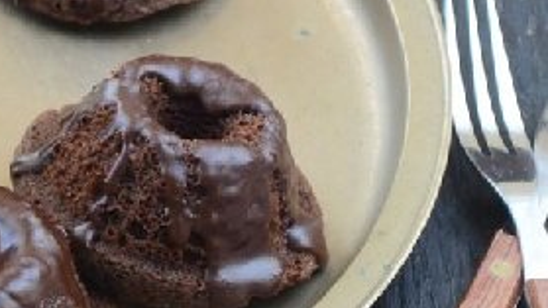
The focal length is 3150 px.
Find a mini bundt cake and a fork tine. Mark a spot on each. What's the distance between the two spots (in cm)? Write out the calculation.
Mini bundt cake: at (173, 187), depth ≈ 71.0 cm
Fork tine: at (505, 79), depth ≈ 79.8 cm
Difference across the image ≈ 9.2 cm
Depth difference = 79.8 − 71.0 = 8.8 cm
Distance = √(difference across the image² + depth difference²) = √(9.2² + 8.8²) = 12.7 cm
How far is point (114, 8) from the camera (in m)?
0.790
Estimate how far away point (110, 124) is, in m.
0.723
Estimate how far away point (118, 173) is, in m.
0.717
